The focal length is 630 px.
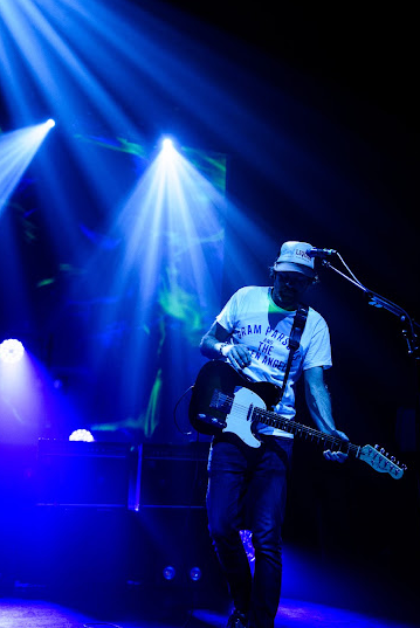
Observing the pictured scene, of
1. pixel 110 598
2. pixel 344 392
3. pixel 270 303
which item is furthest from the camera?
pixel 344 392

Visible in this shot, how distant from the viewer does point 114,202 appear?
771 cm

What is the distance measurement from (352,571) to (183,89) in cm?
541

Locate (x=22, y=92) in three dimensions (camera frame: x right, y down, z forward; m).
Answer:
(-2.14, -2.52, 7.18)

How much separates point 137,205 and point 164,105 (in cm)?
123

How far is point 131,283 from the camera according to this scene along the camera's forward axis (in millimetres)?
7619

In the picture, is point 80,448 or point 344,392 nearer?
point 80,448

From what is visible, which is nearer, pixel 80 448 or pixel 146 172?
pixel 80 448

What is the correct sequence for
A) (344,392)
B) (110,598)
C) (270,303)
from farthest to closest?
(344,392)
(110,598)
(270,303)

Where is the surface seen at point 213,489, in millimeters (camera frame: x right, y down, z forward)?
(20, 980, 3478)

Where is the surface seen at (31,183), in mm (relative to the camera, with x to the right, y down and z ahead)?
(-2126, -1556, 7463)

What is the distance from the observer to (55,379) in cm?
733

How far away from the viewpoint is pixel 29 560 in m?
5.13

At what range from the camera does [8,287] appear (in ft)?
23.8

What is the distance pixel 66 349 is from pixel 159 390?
121cm

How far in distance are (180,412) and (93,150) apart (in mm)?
3349

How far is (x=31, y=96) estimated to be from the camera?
7210mm

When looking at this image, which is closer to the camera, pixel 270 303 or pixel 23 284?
pixel 270 303

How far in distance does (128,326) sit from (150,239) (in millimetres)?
1138

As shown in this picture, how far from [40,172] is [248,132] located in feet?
8.28

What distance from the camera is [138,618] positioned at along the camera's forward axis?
446 centimetres

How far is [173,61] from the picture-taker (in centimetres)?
675

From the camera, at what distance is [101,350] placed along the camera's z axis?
7.48 m
